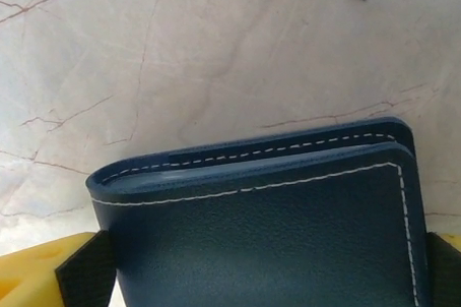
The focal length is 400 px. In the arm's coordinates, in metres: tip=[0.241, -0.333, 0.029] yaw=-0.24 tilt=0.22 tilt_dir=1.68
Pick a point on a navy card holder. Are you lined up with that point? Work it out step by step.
Navy card holder: at (270, 245)
Spot straight below the gripper: (267, 254)
Gap right in the picture ≈ 0.001 m
Gap up in the picture ≈ 0.007 m
Picture right, in the arm's axes = (cos(yaw), sin(yaw)) = (cos(-0.24), sin(-0.24)) = (0.971, -0.238)
Picture up, in the arm's axes = (-sin(yaw), cos(yaw)) = (0.238, 0.971)
Move = gap right × picture right + gap up × picture up = 0.001 × (0.971, -0.238) + 0.007 × (0.238, 0.971) = (0.003, 0.007) m
Goal = tip + move = (0.241, -0.333) + (0.003, 0.007) = (0.244, -0.326) m
Distance to move = √(0.003² + 0.007²) = 0.008 m
Lined up (within 0.02 m)? 0.008 < 0.02, so yes
